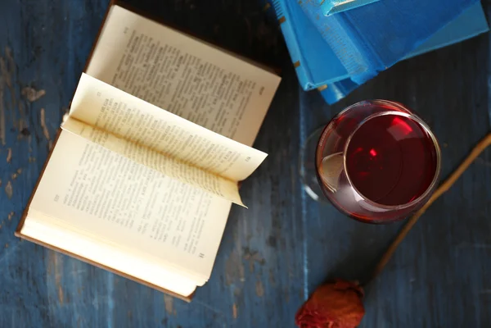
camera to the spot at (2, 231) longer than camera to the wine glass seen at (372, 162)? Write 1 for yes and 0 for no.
1
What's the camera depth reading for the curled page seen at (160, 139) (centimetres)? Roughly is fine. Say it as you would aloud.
Sixty-eight centimetres.
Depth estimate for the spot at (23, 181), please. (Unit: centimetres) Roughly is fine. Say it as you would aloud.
Seventy centimetres.
